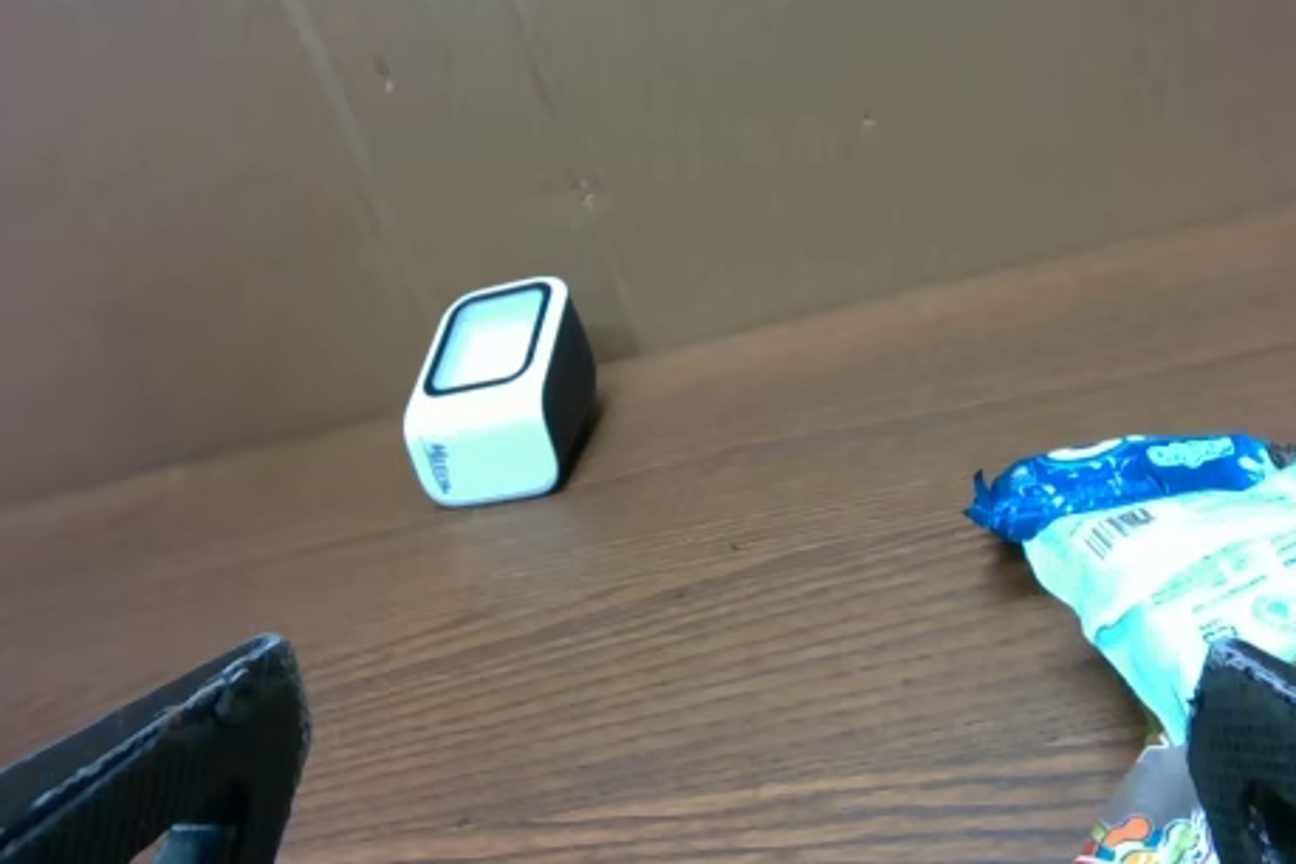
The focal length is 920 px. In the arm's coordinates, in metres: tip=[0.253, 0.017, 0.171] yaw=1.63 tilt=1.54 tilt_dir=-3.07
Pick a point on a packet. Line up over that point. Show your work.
Packet: pixel (1263, 566)
Where the gripper would land: below the image
Error right in the image ≈ 0.111 m
Error up in the image ≈ 0.131 m
Image right, in the arm's axes = (cos(yaw), sin(yaw)) = (cos(1.63), sin(1.63)) = (-0.059, 0.998)
Image up, in the arm's axes = (-sin(yaw), cos(yaw)) = (-0.998, -0.059)
Move = error right · image right + error up · image up = 0.111 · (-0.059, 0.998) + 0.131 · (-0.998, -0.059) = (-0.137, 0.103) m
New position = tip + move = (0.253, 0.017) + (-0.137, 0.103) = (0.116, 0.120) m
Length of the move = √((-0.137)² + 0.103²) = 0.171 m
Lined up before the move (within 0.02 m)? 0.171 ≥ 0.02, so no
